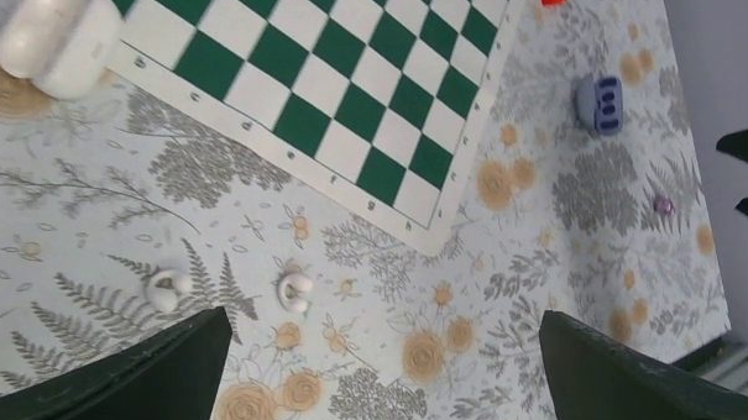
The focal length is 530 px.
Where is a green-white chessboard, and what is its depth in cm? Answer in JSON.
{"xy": [327, 51], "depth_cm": 40.6}
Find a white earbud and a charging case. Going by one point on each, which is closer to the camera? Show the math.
White earbud: at (297, 284), depth ≈ 36.4 cm
Charging case: at (57, 38), depth ≈ 29.4 cm
Depths: 29.4 < 36.4
Closer: charging case
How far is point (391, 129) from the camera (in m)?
0.430
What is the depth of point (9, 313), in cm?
28.4
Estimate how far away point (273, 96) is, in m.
0.379
